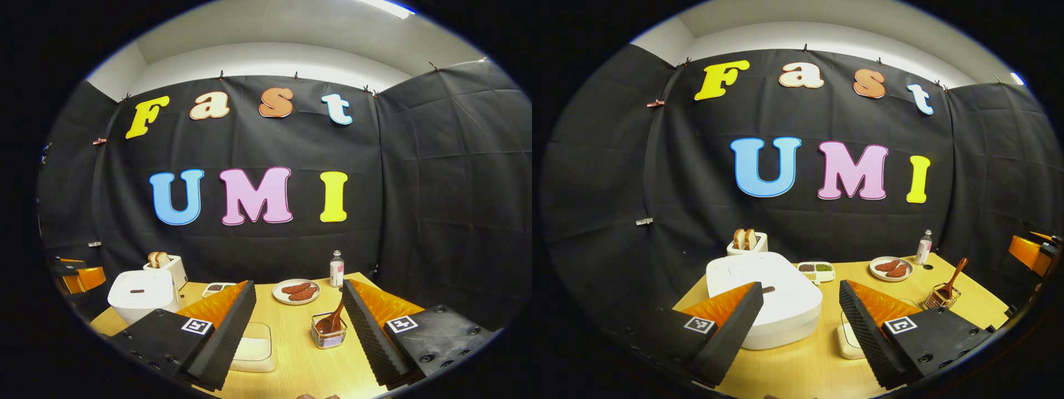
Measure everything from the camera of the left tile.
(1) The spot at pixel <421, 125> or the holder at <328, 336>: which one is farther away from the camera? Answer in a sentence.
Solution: In terms of distance to the camera, between the spot at pixel <421, 125> and the holder at <328, 336> the larger belongs to the spot at pixel <421, 125>.
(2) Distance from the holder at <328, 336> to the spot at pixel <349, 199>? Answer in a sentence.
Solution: The distance separating the spot at pixel <349, 199> and the holder at <328, 336> is roughly 82.8 cm.
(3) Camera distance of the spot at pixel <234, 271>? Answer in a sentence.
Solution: By my estimate, the spot at pixel <234, 271> is 86.9 cm from the camera.
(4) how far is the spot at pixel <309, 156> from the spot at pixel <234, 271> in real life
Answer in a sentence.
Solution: From the spot at pixel <234, 271> to the spot at pixel <309, 156> it is 80.9 cm.
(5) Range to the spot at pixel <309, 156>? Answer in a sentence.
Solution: In this image, the depth of the spot at pixel <309, 156> is roughly 92.7 cm.
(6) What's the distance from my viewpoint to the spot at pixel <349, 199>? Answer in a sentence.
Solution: Along the camera's viewing axis, the spot at pixel <349, 199> is 93.2 cm out.
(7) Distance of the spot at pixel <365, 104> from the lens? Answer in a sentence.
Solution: From where the picture was taken, the spot at pixel <365, 104> is about 98.8 cm away.
